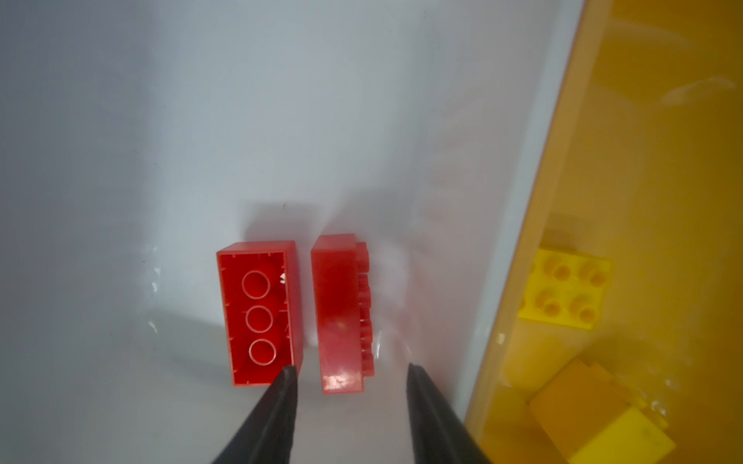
Input: Based on the photo, which is farther from the gripper's fingertips: the red brick at (341, 313) or the white tub at (161, 120)?
Output: white tub
Input: Moving the red brick at (341, 313) toward the yellow tub at (663, 141): is that a move to the left or to the right in this view?
Output: right
Input: Which direction in the image, down or up, should the red brick at (341, 313) be moved toward the yellow tub at (663, 141)?
Output: up
